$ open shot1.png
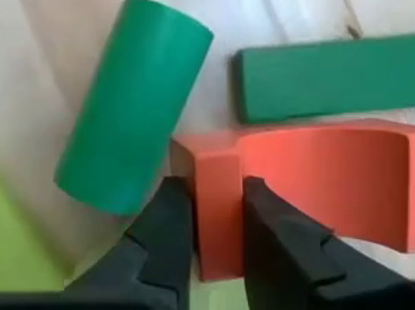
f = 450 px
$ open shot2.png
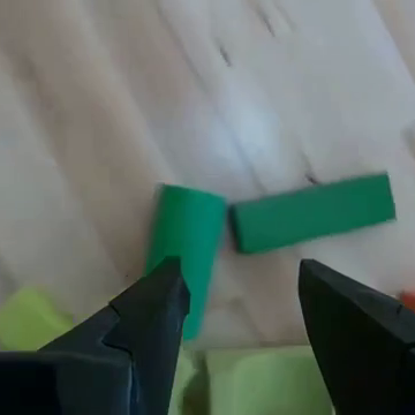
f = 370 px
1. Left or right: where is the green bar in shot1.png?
right
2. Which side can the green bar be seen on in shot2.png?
right
